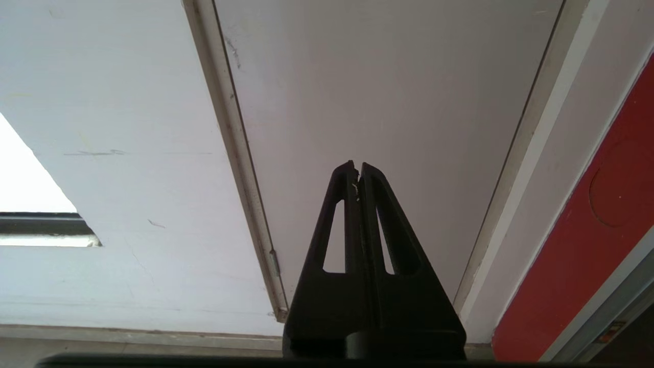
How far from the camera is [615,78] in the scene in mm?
496

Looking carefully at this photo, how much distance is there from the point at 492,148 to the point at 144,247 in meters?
0.830

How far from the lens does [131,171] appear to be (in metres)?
0.680

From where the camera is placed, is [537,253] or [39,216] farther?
[39,216]

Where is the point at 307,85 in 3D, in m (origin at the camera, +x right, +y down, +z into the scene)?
(-0.035, -0.174, 0.568)

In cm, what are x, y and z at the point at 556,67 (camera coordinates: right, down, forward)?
(35.7, -18.7, 52.3)

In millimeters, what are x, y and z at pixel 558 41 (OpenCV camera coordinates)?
(345, -219, 501)

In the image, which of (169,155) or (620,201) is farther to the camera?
(169,155)

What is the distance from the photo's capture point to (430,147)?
631 millimetres

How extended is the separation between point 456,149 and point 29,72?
29.62 inches

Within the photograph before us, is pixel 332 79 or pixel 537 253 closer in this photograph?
pixel 332 79

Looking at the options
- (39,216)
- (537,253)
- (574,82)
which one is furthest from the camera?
(39,216)

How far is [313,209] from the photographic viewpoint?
752mm

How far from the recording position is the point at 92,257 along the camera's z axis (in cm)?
88.6

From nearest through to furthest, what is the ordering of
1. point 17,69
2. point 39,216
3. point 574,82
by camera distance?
point 574,82 < point 17,69 < point 39,216

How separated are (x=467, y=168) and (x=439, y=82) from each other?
19.5 centimetres

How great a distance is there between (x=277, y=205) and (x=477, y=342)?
77.8cm

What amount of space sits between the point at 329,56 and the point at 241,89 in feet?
0.539

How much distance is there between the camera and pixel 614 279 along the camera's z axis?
52.5 centimetres

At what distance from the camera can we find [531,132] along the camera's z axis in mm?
596

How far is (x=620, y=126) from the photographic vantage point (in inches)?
20.46

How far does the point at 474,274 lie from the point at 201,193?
69.6 centimetres

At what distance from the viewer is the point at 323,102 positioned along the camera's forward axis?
588mm
